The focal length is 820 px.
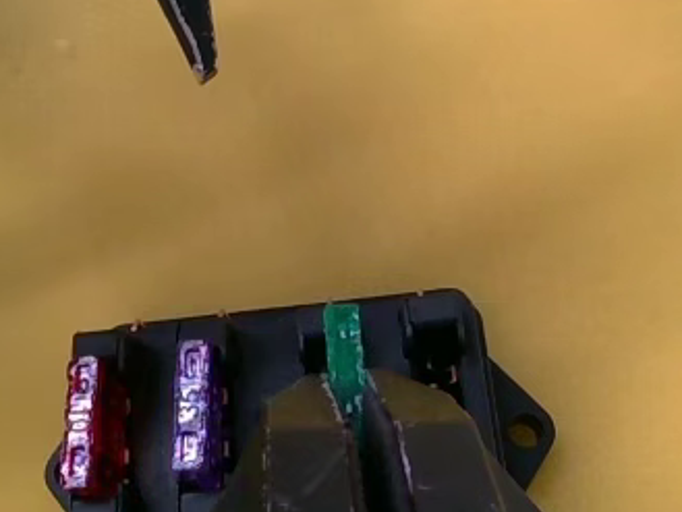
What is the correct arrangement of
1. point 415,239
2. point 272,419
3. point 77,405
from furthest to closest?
point 415,239, point 77,405, point 272,419

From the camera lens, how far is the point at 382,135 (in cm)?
15.9

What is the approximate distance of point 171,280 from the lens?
151mm

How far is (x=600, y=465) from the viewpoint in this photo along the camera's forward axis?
12.4 cm

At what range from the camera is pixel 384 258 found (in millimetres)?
146

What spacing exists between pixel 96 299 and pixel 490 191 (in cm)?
7.5

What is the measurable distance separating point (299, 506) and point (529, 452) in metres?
0.069

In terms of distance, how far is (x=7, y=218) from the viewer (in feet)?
0.530

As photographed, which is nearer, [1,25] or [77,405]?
[77,405]

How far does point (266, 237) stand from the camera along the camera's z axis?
6.01 inches

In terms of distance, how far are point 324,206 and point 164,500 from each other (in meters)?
0.063

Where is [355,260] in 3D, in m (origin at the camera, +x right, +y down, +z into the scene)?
(0.002, 0.001, 0.148)

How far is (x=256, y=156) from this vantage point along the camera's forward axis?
0.161m

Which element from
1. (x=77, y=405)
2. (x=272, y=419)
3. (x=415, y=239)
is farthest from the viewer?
(x=415, y=239)

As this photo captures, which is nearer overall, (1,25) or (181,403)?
(181,403)

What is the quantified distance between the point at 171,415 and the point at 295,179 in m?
0.055

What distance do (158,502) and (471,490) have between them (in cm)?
6.3

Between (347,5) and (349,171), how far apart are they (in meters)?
0.040

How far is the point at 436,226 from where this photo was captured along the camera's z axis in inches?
5.83

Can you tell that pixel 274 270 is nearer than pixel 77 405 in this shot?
No

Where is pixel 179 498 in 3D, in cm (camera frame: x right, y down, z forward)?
(-2.3, 3.5, 11.4)

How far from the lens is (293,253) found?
0.150 metres

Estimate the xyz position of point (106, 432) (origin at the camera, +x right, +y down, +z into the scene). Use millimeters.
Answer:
(-34, 26, 116)
